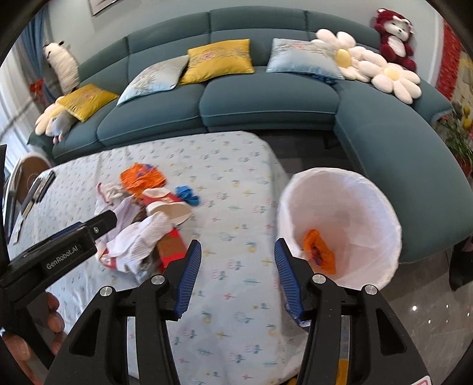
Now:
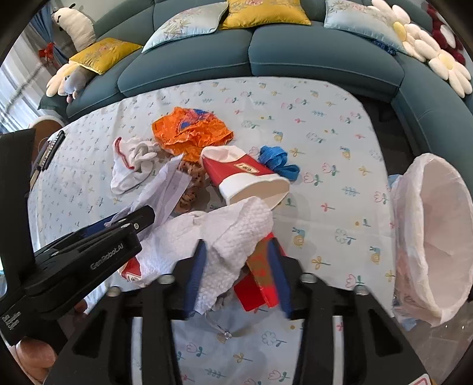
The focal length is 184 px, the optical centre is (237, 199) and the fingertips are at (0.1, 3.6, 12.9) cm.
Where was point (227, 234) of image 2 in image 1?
[145, 228]
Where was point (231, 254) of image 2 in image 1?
[146, 237]
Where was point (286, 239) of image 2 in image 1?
[188, 239]
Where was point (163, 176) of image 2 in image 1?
[122, 205]
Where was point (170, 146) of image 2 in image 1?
[130, 189]
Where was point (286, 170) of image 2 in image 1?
[191, 199]
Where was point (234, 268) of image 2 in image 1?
[148, 244]
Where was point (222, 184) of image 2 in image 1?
[147, 207]
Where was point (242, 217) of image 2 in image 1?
[153, 220]
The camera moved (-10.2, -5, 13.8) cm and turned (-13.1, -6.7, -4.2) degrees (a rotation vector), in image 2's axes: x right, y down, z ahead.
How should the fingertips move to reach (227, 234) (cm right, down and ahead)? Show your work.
In image 1: (145, 228)
Lens distortion: too large to triangulate
Depth ≈ 12.8 cm
Right of the camera = (x - centre x) · depth / focal length = (227 - 237) · 12.8 / 184 = -0.7 cm
Down from the camera = (y - centre y) · depth / focal length = (234 - 199) · 12.8 / 184 = 2.4 cm
Offset = (right, down, depth) - fingertips = (-0.7, 2.4, 12.8) - (0.1, 3.6, 12.9) = (-0.8, -1.2, -0.1) cm
Between the fingers? maybe
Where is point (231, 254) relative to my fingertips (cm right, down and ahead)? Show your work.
In image 1: (146, 237)
Lens distortion: too large to triangulate
Depth ≈ 12.4 cm
Right of the camera = (x - centre x) · depth / focal length = (231 - 237) · 12.4 / 184 = -0.4 cm
Down from the camera = (y - centre y) · depth / focal length = (254 - 199) · 12.4 / 184 = 3.7 cm
Offset = (right, down, depth) - fingertips = (-0.4, 3.7, 12.4) - (0.1, 3.6, 12.9) = (-0.5, 0.1, -0.5) cm
Between the fingers? yes
